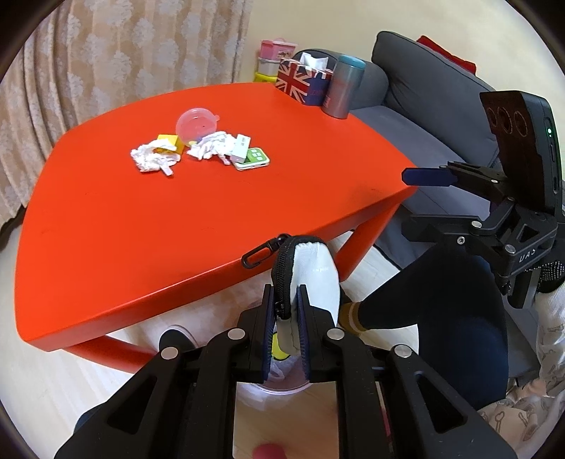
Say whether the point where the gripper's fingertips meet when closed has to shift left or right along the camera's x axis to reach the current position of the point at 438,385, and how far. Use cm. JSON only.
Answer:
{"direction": "right", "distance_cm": 4.9}

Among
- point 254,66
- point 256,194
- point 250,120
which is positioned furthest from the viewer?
point 254,66

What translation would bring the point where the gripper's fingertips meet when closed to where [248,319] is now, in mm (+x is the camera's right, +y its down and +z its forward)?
(-16, 1, -40)

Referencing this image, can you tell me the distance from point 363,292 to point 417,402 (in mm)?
747

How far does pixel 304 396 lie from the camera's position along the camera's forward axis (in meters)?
0.50

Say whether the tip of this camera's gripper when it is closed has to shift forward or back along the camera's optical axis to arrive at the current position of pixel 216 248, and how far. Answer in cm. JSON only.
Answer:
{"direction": "forward", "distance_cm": 6.5}

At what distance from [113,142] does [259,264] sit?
34.4cm

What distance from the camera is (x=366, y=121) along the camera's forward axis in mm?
595

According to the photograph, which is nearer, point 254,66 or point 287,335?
point 287,335

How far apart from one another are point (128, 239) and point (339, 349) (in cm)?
21.3

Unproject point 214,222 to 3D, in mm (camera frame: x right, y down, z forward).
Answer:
(-71, -16, 211)

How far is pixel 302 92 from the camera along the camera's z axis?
0.44m

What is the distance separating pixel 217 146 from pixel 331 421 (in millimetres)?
721

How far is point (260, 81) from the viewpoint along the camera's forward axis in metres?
1.31

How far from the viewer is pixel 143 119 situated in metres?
0.32

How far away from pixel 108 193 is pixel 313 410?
682 mm

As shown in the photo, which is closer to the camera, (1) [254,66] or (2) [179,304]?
(2) [179,304]

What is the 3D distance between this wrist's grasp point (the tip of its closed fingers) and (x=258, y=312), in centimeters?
3.8

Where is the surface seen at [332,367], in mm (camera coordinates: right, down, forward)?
(17, 44, 65)

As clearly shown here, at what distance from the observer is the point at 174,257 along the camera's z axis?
18.1 centimetres

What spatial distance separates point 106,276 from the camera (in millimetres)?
152

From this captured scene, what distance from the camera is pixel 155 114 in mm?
337

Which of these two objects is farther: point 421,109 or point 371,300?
point 421,109

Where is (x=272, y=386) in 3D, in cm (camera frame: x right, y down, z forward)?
(-2.7, 33.0, 40.8)

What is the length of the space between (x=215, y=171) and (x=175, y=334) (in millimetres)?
474

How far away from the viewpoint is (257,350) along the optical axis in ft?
0.24

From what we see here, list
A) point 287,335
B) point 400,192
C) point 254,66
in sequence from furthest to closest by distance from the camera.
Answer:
point 254,66 > point 400,192 > point 287,335
